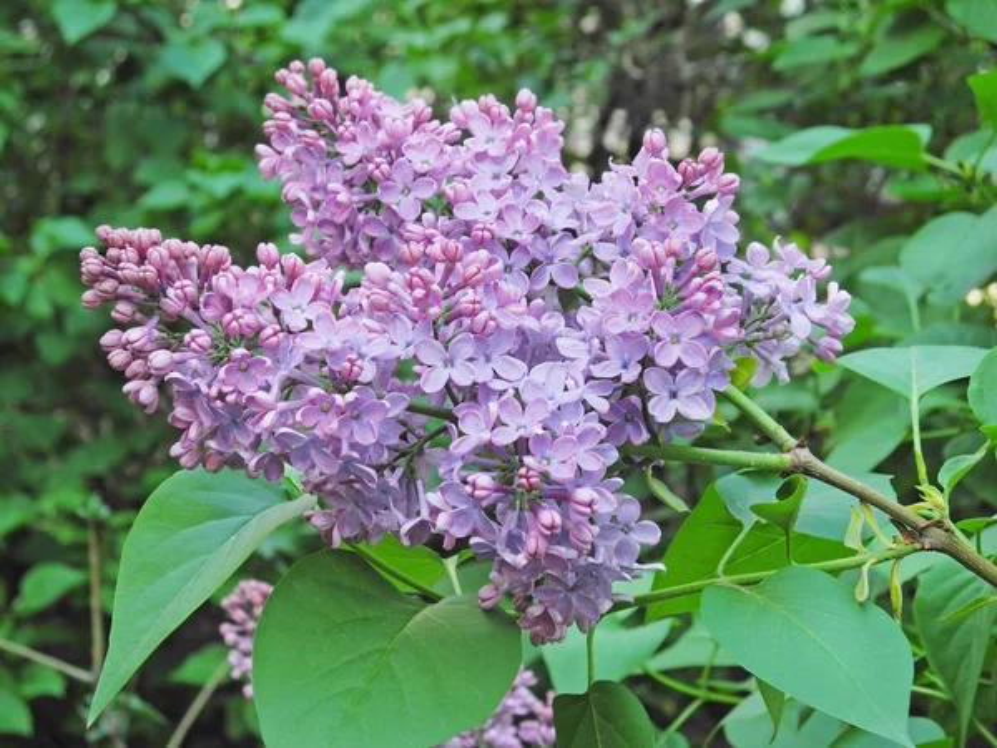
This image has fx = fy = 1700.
Q1. Give me the depth of the green leaf @ (183, 561).
A1. 40.1 centimeters.

